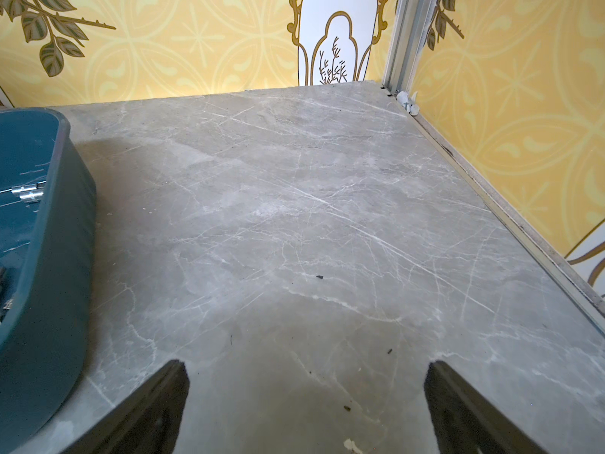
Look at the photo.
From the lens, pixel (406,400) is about 14.6 centimeters away.
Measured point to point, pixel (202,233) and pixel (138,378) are 10.5 centimeters apart.
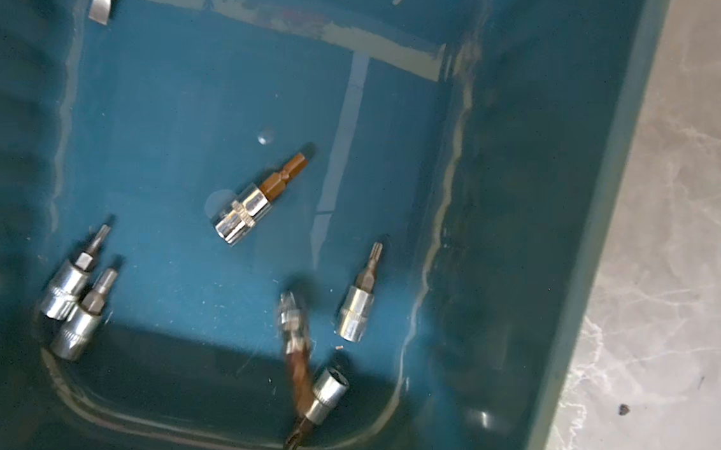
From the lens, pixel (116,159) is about 14.0 centimeters away.
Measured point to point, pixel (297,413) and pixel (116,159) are 10.8 centimeters apart.
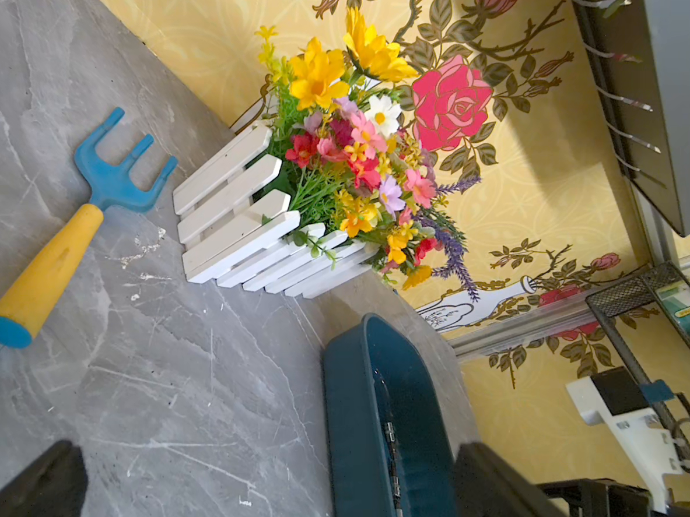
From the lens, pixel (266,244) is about 29.8 centimeters away.
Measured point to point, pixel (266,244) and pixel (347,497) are 22.5 centimeters apart.
